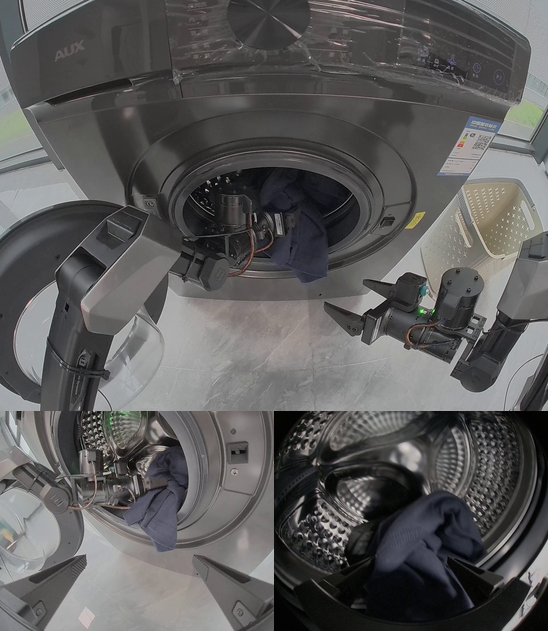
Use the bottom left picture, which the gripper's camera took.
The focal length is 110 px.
Need the closer of the point at column 77, row 419 and the point at column 227, row 512 to the camera. Use a full sentence.
=> Of the two, the point at column 77, row 419 and the point at column 227, row 512, the one nearest the camera is the point at column 227, row 512.
Need the closer of the point at column 232, row 558 and the point at column 51, row 495 to the camera. Use a full sentence.
=> Of the two, the point at column 232, row 558 and the point at column 51, row 495, the one nearest the camera is the point at column 51, row 495.
Need the closer of the point at column 238, row 512 and the point at column 144, row 435 to the camera. Use a full sentence.
=> Of the two, the point at column 238, row 512 and the point at column 144, row 435, the one nearest the camera is the point at column 238, row 512.
Please give distance of the point at column 96, row 570 from the point at column 227, row 512. Roughly is fine. Use a full sentence.
=> The straight-line distance between the point at column 96, row 570 and the point at column 227, row 512 is 702 mm.
what depth is the point at column 96, row 570 at
Roughly is fine. Use a full sentence.
=> From the lens, the point at column 96, row 570 is about 651 mm away.
how far between the point at column 51, row 495 and the point at column 144, row 435
Roughly is fine. Use a full sentence.
=> As the crow flies, the point at column 51, row 495 to the point at column 144, row 435 is 363 mm.
Based on this photo, what's the distance between the point at column 77, row 419 and the point at column 232, row 558? Roughly is fine. Use a full sentence.
=> The segment joining the point at column 77, row 419 and the point at column 232, row 558 has a length of 459 mm.
